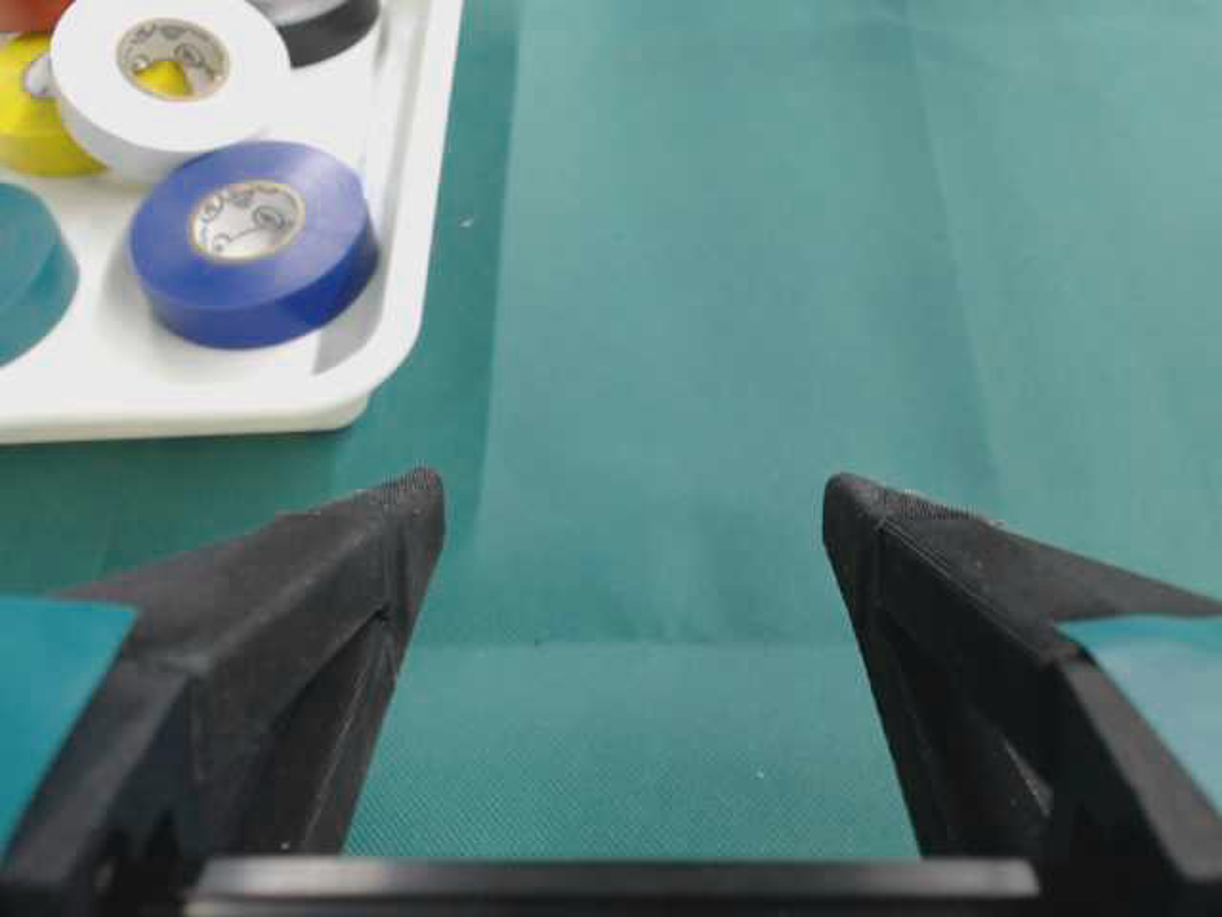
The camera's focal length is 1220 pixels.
Q: Wider than 0.05 meters? I mean the blue tape roll @ (252, 243). Write 1 for yes and 0 for no.
A: 1
Q: please estimate depth for the white roll @ (138, 128)
(in m) Leave out the unit.
A: 0.392
Q: What's the depth of the blue tape roll @ (252, 243) in this frame, in m? Leave out the unit.
A: 0.403
